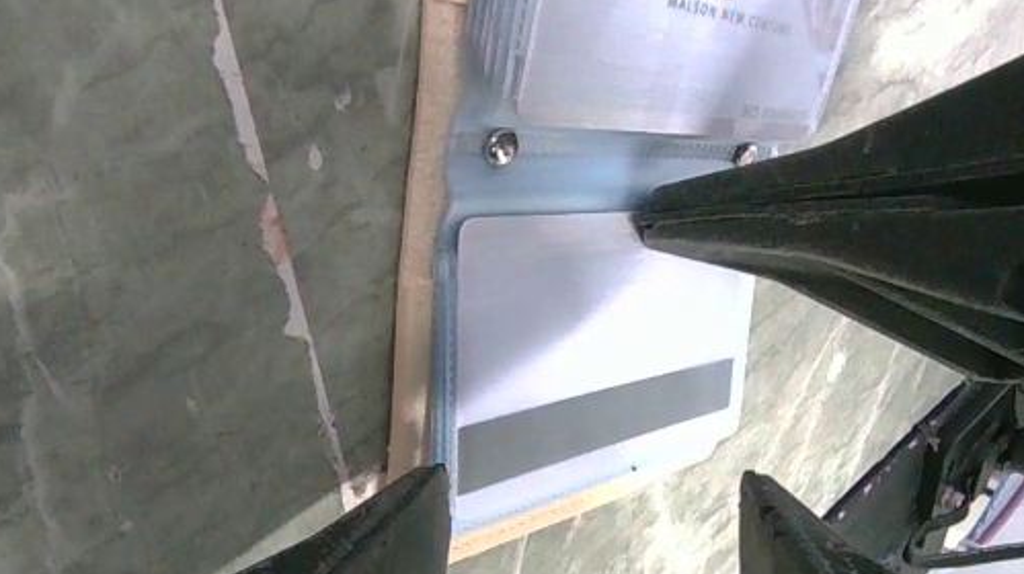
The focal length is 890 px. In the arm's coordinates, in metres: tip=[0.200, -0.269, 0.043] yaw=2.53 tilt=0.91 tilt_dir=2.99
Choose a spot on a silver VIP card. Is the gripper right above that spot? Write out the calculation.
Silver VIP card: pixel (670, 19)
Where the gripper would land: (493, 432)
Error right in the picture ≈ 0.035 m
Error up in the picture ≈ 0.069 m
Picture right, in the arm's axes = (cos(yaw), sin(yaw)) = (cos(2.53), sin(2.53)) = (-0.819, 0.574)
Picture up, in the arm's axes = (-sin(yaw), cos(yaw)) = (-0.574, -0.819)
Move = error right × picture right + error up × picture up = 0.035 × (-0.819, 0.574) + 0.069 × (-0.574, -0.819) = (-0.068, -0.036) m
New position = tip + move = (0.200, -0.269) + (-0.068, -0.036) = (0.132, -0.305) m
Length of the move = √((-0.068)² + (-0.036)²) = 0.077 m
Lined up (within 0.02 m)? 0.077 ≥ 0.02, so no
